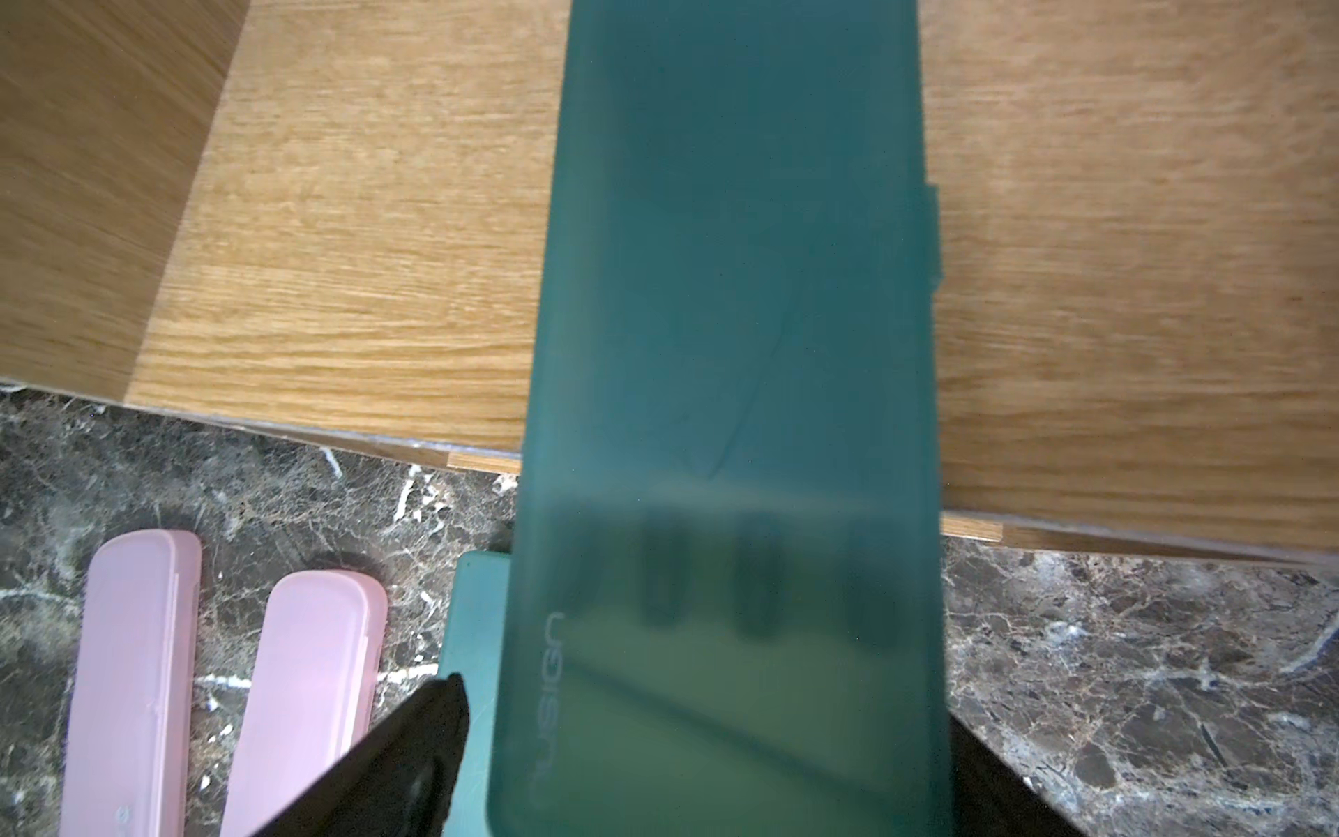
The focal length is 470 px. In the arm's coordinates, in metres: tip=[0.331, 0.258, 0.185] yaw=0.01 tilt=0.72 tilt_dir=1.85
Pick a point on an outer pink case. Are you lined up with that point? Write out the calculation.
Outer pink case: pixel (123, 797)
Where the gripper would land, going straight down: (669, 690)
Offset right in the picture ~ -0.394 m
Offset up in the picture ~ -0.125 m
Picture right, in the arm's axes = (cos(yaw), sin(yaw)) = (cos(0.01), sin(0.01)) = (1.000, 0.010)
Picture up, in the arm's axes = (-sin(yaw), cos(yaw)) = (-0.010, 1.000)
Move = offset right * picture right + offset up * picture up = -0.394 * (1.000, 0.010) + (-0.125) * (-0.010, 1.000) = (-0.393, -0.129) m
Goal = tip + move = (0.331, 0.258) + (-0.393, -0.129) = (-0.062, 0.129) m
Distance to move = sqrt((-0.393)**2 + (-0.129)**2) = 0.414 m
Lined up (within 0.02 m)? 0.414 >= 0.02, so no
